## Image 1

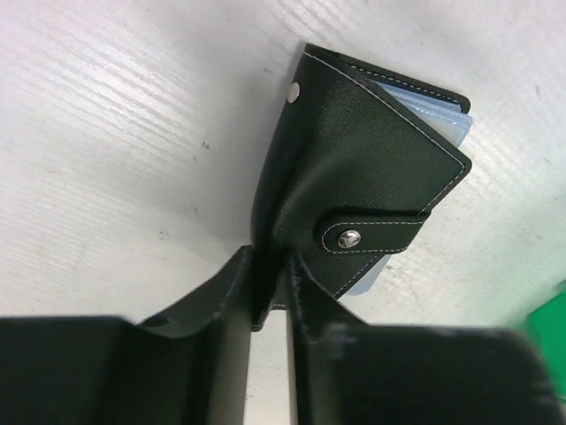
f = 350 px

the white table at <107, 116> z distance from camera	12.6 cm.
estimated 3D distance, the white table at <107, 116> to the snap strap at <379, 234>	11.3 cm.
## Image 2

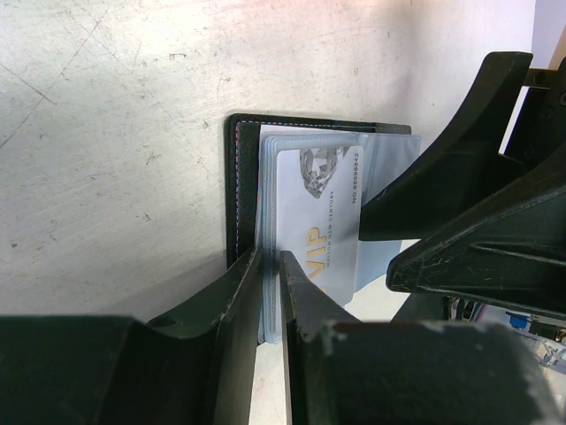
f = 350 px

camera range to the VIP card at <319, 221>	16.3 cm.
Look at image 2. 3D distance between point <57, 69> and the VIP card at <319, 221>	11.4 cm.
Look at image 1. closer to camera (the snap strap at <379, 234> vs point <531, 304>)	The snap strap at <379, 234>.
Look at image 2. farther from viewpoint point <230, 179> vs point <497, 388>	Point <230, 179>.
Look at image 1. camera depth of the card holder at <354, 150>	12.0 cm.
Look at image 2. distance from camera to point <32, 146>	9.0 cm.
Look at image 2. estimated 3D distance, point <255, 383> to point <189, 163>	11.2 cm.
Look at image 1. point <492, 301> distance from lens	20.5 cm.
